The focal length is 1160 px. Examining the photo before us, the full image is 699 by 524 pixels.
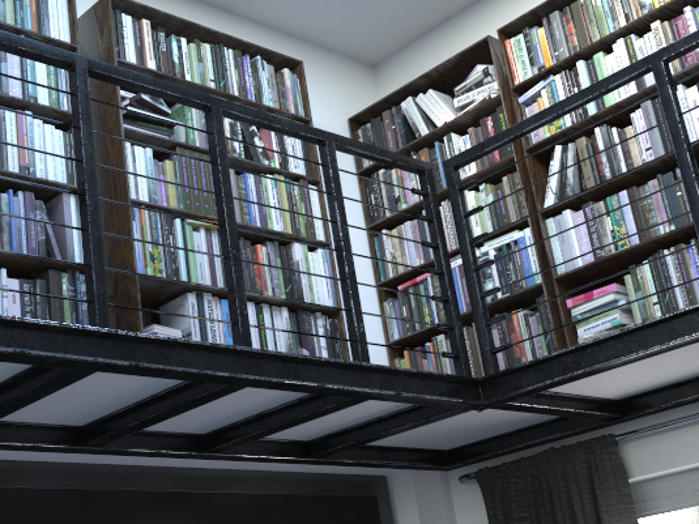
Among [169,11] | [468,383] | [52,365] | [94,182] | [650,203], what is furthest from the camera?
[169,11]

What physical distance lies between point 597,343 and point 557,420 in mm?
1172

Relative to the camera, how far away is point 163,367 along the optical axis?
3047 millimetres

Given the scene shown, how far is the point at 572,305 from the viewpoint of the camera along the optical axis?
4.66m

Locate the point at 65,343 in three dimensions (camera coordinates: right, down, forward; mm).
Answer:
(-718, 205, 2878)

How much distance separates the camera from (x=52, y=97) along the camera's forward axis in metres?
3.99

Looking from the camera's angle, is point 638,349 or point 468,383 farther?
point 468,383

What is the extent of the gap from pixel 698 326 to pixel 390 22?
2590 millimetres

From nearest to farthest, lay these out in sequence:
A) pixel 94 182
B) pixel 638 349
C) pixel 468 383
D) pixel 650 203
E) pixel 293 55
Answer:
pixel 94 182
pixel 638 349
pixel 468 383
pixel 650 203
pixel 293 55

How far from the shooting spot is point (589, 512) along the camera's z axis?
15.3 feet

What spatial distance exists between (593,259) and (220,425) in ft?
5.31

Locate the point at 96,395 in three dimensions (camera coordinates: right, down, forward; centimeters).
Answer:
(-78, 41, 349)

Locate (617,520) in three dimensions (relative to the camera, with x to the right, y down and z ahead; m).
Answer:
(1.02, 1.00, 4.57)

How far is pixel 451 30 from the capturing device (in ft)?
18.6

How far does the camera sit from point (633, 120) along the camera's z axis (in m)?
4.63

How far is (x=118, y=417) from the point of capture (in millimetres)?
3740

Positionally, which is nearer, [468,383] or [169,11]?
[468,383]

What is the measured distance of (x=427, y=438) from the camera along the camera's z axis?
16.1 feet

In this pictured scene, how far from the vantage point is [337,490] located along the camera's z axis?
491cm

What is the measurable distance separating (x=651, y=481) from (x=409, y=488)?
101 centimetres

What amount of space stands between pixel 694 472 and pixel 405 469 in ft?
3.87

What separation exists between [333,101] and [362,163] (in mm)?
340

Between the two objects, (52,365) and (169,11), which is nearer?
(52,365)
